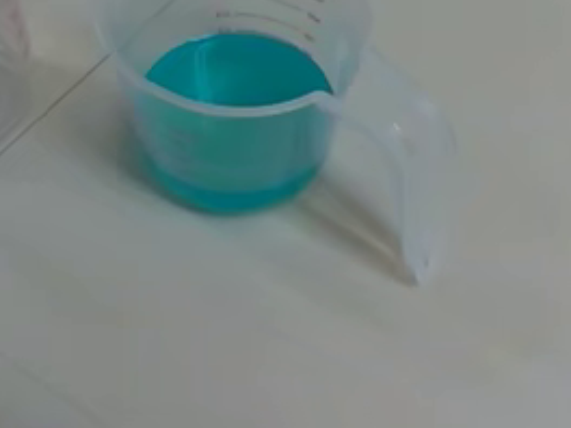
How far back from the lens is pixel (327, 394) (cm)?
About 31.3 cm.
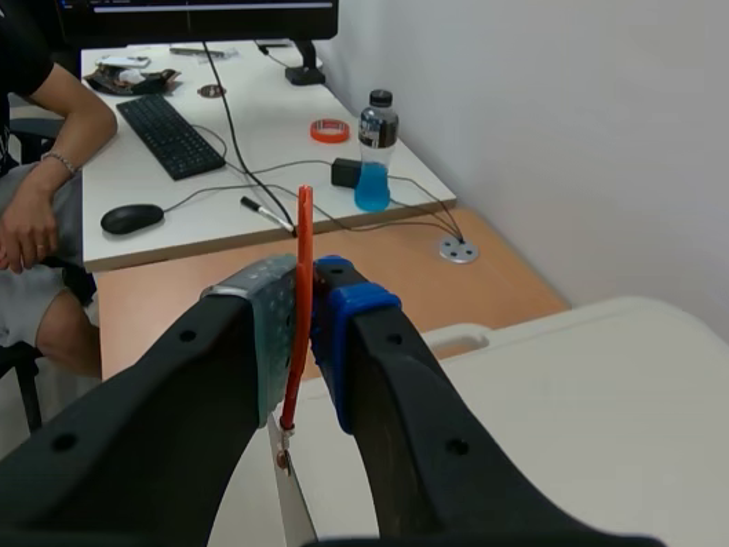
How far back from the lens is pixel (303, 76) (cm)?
About 146.4 cm.
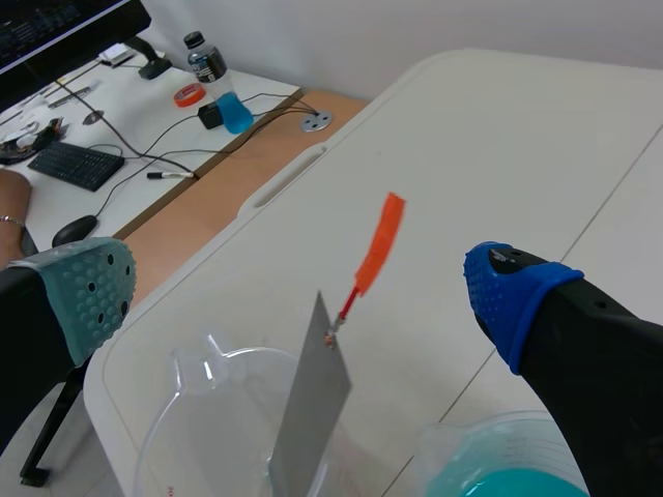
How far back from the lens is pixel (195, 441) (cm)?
About 21.6 cm.
